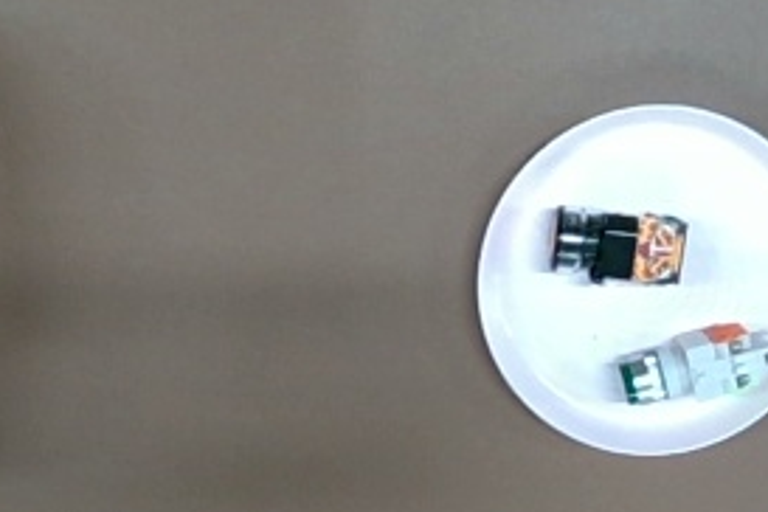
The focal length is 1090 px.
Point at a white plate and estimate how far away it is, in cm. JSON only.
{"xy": [690, 164], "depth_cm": 56.8}
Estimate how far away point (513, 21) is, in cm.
56.1
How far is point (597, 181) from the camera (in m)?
0.572
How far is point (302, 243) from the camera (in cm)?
59.1
